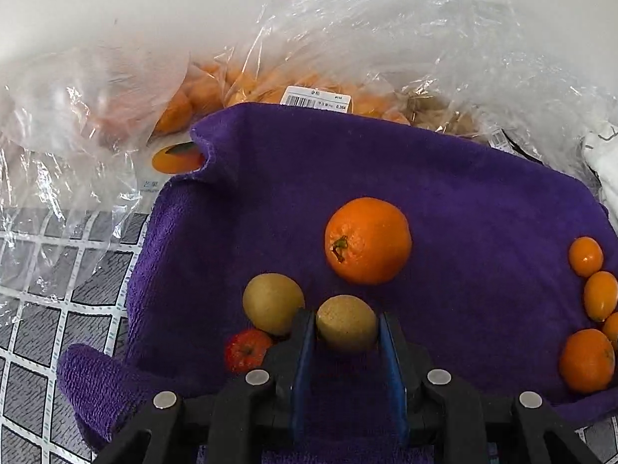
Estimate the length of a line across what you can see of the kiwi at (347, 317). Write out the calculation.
Physical size ≈ 2.2 cm
Opposite edges: (347, 295), (347, 352)
Size in the image = 352 - 295 = 57 px
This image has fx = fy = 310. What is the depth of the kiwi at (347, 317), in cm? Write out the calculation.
Distance from the camera = focal length · physical size / size in the image = 310 · 2.2 / 57 = 12.0 cm
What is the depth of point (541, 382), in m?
0.14
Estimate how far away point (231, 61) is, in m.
0.23
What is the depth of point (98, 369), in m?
0.07
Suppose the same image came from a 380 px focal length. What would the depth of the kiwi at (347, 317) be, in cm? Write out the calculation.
Distance from the camera = focal length · physical size / size in the image = 380 · 2.2 / 57 = 14.7 cm
